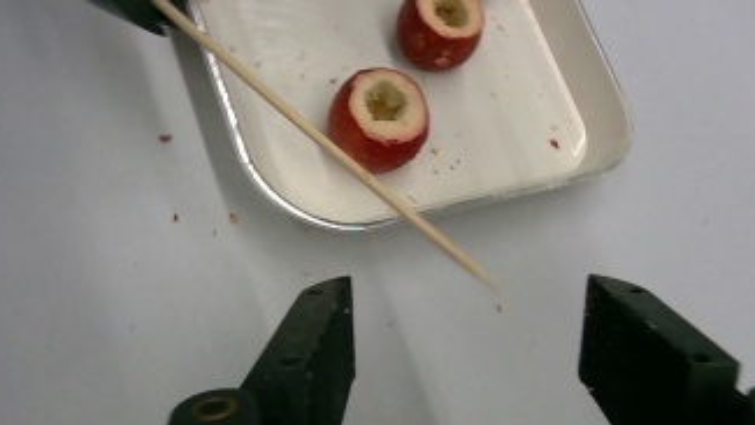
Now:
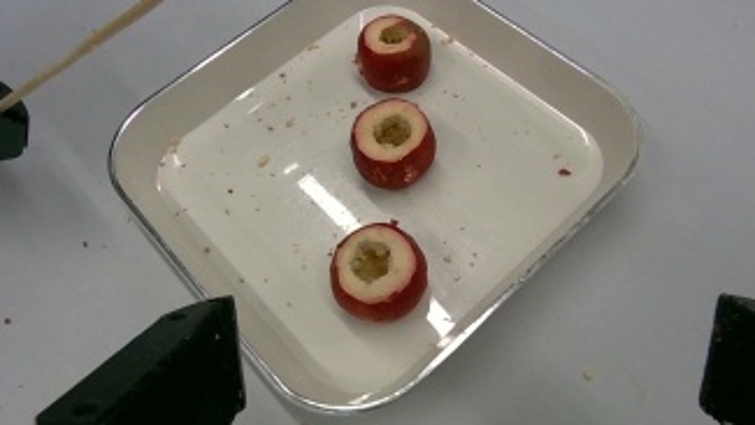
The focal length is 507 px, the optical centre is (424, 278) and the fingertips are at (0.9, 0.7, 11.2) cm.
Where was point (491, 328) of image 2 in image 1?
[440, 229]
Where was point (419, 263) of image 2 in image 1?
[424, 131]
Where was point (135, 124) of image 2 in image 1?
out of view
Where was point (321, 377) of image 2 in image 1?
[275, 177]
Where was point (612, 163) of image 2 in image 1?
[594, 157]
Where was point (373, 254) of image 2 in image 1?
[384, 100]
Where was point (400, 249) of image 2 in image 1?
[416, 109]
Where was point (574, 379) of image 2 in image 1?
[488, 305]
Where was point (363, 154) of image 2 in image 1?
[417, 11]
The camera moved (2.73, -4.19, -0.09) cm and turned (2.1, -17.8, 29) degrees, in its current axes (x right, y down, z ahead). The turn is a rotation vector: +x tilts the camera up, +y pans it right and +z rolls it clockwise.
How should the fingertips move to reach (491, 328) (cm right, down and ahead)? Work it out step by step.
In image 1: (440, 229)
Lens distortion: small
Corrected for the turn = (440, 229) rotated by (-2.1, 17.8, -29) degrees = (574, 203)
Disparity in y = 203 − 328 = -125 px
Pixels from centre = 203 − 278 = -75 px
Depth = (focal length × move down − pixels from centre × move ahead) / disparity = (507 × (-4.19) − (-75) × (-0.09)) / (-125) = (-2124.33 − 6.75) / (-125) = -2131.08 / (-125) = 17.0 cm
Right of the camera = (x − centre x) × depth / focal length = (491 − 424) × 17.0 / 507 = 2.2 cm
Down from the camera = (y − centre y) × depth / focal length = (328 − 278) × 17.0 / 507 = 1.7 cm
From the fingertips = (right, down, depth) − fingertips = (2.2, 1.7, 17.0) − (0.9, 0.7, 11.2) = (1.3, 1.0, 5.8) cm
Between the fingers? no
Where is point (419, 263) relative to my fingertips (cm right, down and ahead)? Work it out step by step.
In image 1: (424, 131)
Lens distortion: small
Corrected for the turn = (424, 131) rotated by (-2.1, 17.8, -29) degrees = (509, 126)
Disparity in y = 126 − 263 = -137 px
Pixels from centre = 126 − 278 = -152 px
Depth = (focal length × move down − pixels from centre × move ahead) / disparity = (507 × (-4.19) − (-152) × (-0.09)) / (-137) = (-2124.33 − 13.68) / (-137) = -2138.01 / (-137) = 15.6 cm
Right of the camera = (x − centre x) × depth / focal length = (419 − 424) × 15.6 / 507 = -0.2 cm
Down from the camera = (y − centre y) × depth / focal length = (263 − 278) × 15.6 / 507 = -0.5 cm
From the fingertips = (right, down, depth) − fingertips = (-0.2, -0.5, 15.6) − (0.9, 0.7, 11.2) = (-1.1, -1.2, 4.4) cm
Between the fingers? no
